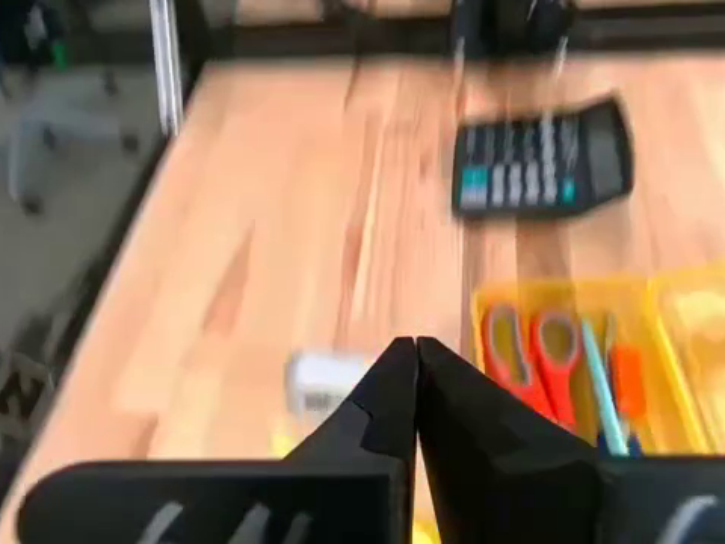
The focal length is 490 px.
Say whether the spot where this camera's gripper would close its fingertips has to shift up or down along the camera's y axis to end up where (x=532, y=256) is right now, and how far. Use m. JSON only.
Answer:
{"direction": "up", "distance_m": 0.031}

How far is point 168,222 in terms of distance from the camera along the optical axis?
1.535 ft

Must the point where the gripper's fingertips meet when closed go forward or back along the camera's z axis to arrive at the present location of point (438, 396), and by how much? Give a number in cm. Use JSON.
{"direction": "back", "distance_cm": 3.0}

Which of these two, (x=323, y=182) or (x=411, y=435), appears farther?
(x=323, y=182)

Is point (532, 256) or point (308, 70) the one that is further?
point (308, 70)

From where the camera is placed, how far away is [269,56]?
1.891 ft

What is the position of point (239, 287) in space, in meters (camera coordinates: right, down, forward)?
(-0.104, 0.013, 0.418)

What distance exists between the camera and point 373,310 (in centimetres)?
39.0

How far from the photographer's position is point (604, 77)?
1.634 ft

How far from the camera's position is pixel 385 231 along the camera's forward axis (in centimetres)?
42.9

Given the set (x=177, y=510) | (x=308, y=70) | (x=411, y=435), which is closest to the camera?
(x=177, y=510)

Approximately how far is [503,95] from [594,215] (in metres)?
0.170

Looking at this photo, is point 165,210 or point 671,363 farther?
point 165,210

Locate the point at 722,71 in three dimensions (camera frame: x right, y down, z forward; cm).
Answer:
(36.6, -20.3, 48.1)

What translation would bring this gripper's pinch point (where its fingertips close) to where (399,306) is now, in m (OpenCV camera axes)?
(0.017, 0.009, 0.281)

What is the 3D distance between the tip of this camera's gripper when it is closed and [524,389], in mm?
253

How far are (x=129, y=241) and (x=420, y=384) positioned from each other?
444mm

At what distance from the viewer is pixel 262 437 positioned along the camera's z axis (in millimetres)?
348

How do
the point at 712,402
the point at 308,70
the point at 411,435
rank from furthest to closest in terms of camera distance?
the point at 308,70, the point at 712,402, the point at 411,435

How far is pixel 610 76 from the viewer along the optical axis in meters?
0.498

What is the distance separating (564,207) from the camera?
393 millimetres

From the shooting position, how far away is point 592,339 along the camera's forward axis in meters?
0.346

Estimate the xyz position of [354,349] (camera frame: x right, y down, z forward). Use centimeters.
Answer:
(-0.6, 5.9, 37.5)

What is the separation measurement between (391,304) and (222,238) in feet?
0.563

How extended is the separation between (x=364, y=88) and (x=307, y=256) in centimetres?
22.3

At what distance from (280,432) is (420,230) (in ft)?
0.662

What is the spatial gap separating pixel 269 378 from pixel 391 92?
0.331m
